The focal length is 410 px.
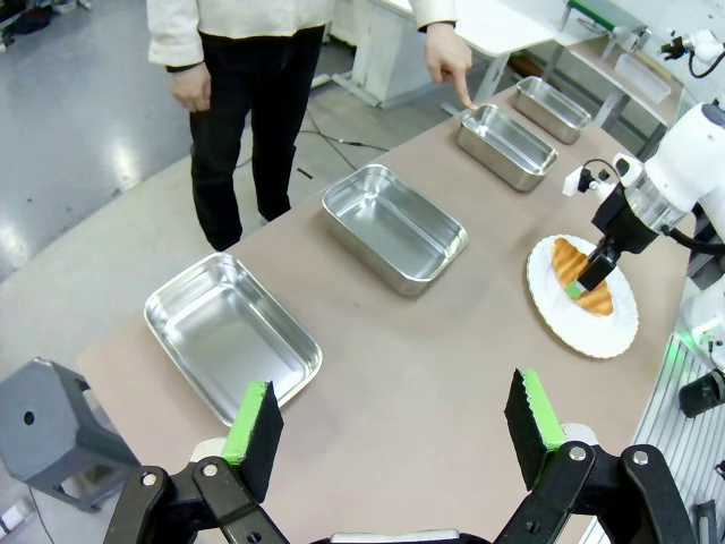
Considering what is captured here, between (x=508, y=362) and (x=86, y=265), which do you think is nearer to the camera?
(x=508, y=362)

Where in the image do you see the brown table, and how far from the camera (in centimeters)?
[429,339], 51.5 centimeters

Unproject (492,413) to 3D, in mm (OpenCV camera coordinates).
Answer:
(161, 168, 475)

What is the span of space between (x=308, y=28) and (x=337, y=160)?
107.2 cm

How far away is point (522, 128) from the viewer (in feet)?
2.406

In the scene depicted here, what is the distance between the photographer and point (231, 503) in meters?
0.082

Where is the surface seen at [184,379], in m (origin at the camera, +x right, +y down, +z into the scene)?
(-0.202, 0.115, 0.428)

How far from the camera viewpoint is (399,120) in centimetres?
220.5

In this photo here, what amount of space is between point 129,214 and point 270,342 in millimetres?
1468

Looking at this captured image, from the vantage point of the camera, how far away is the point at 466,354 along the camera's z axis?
51.3 cm

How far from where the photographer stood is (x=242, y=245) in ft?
1.748

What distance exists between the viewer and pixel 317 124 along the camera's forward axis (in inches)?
81.41

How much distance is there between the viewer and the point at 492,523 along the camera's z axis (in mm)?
402

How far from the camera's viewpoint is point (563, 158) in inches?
31.31

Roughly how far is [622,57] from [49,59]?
359.9 centimetres

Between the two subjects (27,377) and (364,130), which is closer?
(27,377)

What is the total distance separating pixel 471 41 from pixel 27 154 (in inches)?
87.73

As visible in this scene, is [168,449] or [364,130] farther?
[364,130]
